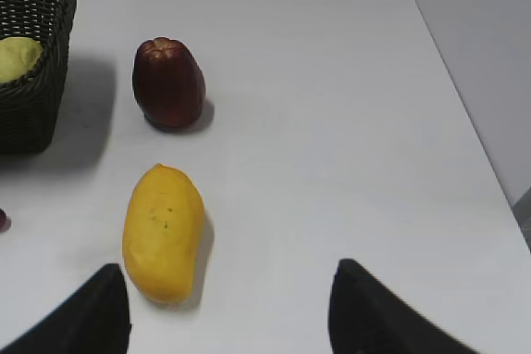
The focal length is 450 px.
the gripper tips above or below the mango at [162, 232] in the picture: Below.
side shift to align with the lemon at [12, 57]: 7.5 in left.
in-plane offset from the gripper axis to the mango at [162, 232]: 1.7 in left; 2.7 in down.
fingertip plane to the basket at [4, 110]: 9.9 in.
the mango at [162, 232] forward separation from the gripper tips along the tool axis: 6.7 in.
